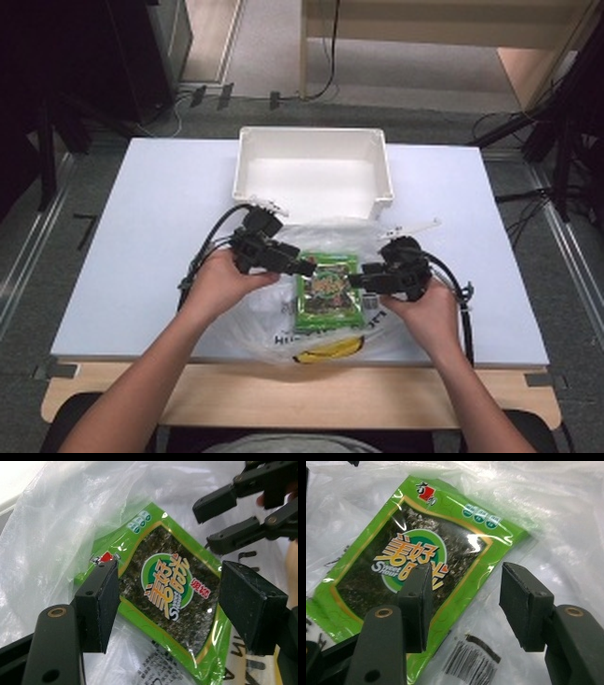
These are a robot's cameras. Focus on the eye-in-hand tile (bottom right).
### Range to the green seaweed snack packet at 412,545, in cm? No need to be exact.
15

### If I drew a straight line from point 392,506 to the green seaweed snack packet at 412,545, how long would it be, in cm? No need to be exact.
4

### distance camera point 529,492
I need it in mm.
158

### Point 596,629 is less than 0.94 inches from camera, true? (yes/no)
no

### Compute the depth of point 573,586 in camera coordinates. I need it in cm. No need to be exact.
13

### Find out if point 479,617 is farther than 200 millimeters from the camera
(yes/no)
no

